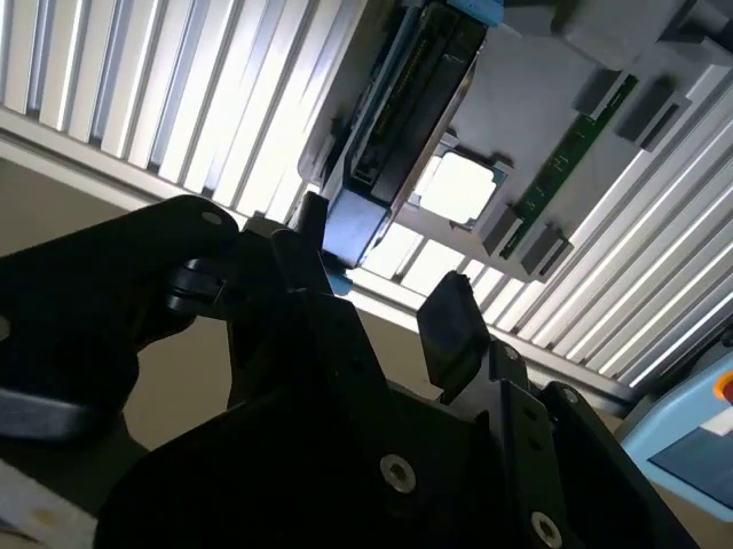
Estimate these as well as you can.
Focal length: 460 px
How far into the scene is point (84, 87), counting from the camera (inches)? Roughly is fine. 12 inches
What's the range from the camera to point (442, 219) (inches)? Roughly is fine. 13 inches
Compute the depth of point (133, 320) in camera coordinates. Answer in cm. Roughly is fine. 8 centimeters
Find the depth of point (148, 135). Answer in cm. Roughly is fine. 31 centimeters
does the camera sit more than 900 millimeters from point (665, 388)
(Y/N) N
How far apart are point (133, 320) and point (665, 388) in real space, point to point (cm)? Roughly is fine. 47 centimeters
